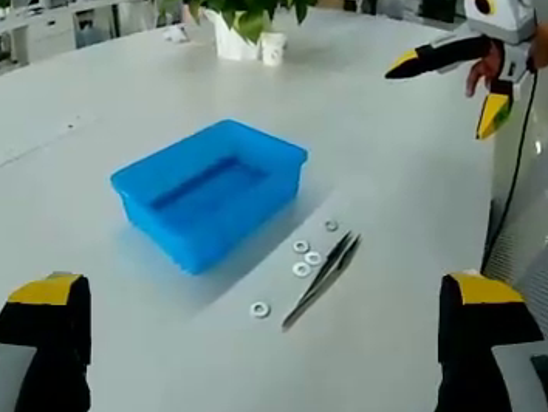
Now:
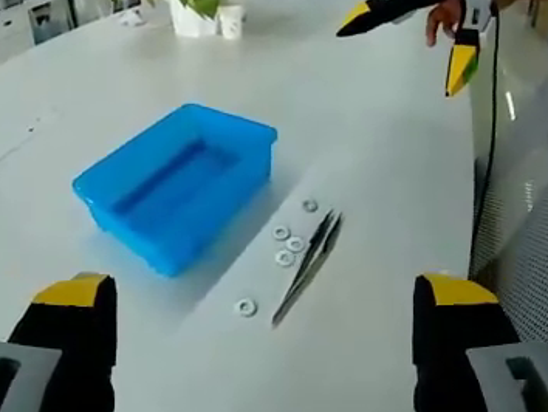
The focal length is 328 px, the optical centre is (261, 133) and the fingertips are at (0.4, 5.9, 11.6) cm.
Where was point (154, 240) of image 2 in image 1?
[181, 238]
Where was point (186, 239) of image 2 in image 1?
[212, 241]
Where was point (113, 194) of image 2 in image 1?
[149, 192]
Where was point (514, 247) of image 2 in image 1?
[519, 280]
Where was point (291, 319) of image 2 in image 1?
[302, 325]
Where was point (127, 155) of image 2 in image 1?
[165, 159]
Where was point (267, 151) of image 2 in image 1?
[296, 170]
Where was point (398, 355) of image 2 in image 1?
[401, 368]
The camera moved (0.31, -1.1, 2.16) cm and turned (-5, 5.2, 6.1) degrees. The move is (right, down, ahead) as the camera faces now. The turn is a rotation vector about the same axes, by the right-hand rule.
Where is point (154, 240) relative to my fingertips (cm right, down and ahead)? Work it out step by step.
Same point in image 1: (181, 238)
Lens distortion: too large to triangulate
Estimated depth ~ 20.7 cm
Right of the camera ~ -7.4 cm
Down from the camera ~ 7.4 cm
From the fingertips = (right, down, depth) - fingertips = (-7.4, 7.4, 20.7) - (0.4, 5.9, 11.6) = (-7.8, 1.5, 9.1) cm
If I closed now, would that point be between the fingertips? no
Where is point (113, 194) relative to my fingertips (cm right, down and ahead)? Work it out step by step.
Same point in image 1: (149, 192)
Lens distortion: noticeable, but triangulation still works here
Without the rotation = (149, 192) rotated by (5, -5.2, -6.1) degrees = (122, 178)
Shift in y = 178 - 194 = -16 px
Pixels from centre = 178 - 133 = 45 px
Depth = (focal length * move down - pixels from centre * move ahead) / shift = (328 * (-1.1) - 45 * 2.16) / (-16) = (-360.8 - 97.2) / (-16) = -458 / (-16) = 28.6 cm
Right of the camera ~ -14.1 cm
Down from the camera ~ 5.8 cm
From the fingertips = (right, down, depth) - fingertips = (-14.1, 5.8, 28.6) - (0.4, 5.9, 11.6) = (-14.5, -0.1, 17.0) cm
If I closed now, would that point be between the fingertips? no
